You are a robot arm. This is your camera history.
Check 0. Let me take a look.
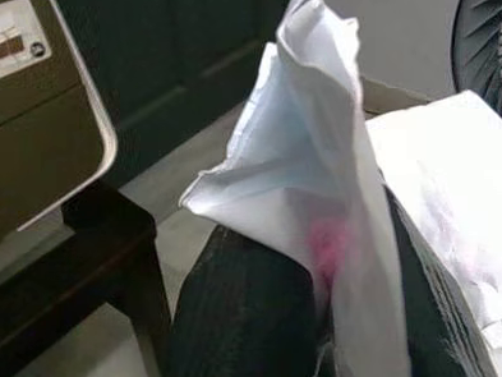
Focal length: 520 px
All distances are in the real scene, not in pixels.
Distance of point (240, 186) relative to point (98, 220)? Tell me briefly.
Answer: distance from point (98, 220) to point (240, 186) is roughly 51.9 cm
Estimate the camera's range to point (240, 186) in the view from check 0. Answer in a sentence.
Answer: Point (240, 186) in the view from check 0 sits 7.2 cm from the camera.
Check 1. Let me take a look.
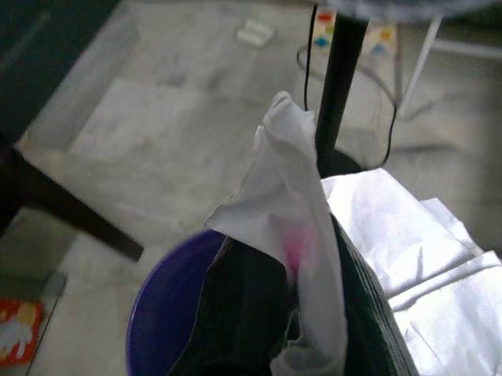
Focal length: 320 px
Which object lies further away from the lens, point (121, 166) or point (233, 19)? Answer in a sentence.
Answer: Of point (121, 166) and point (233, 19), the more remote from the camera is point (233, 19).
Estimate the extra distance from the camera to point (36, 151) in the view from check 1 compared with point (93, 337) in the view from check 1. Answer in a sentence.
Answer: Along the optical axis, point (36, 151) in the view from check 1 lies beyond point (93, 337) in the view from check 1 by 21.5 cm.
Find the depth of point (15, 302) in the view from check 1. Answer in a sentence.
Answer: Measured from the camera, point (15, 302) in the view from check 1 is 59.3 cm away.
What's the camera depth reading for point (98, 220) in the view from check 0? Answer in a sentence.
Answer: From the lens, point (98, 220) in the view from check 0 is about 56.4 cm away.
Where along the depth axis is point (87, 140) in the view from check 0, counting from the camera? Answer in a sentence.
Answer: Point (87, 140) in the view from check 0 sits 45.7 cm from the camera.
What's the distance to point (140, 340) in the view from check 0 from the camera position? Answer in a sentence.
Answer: The estimated depth of point (140, 340) in the view from check 0 from the camera is 70.1 cm.
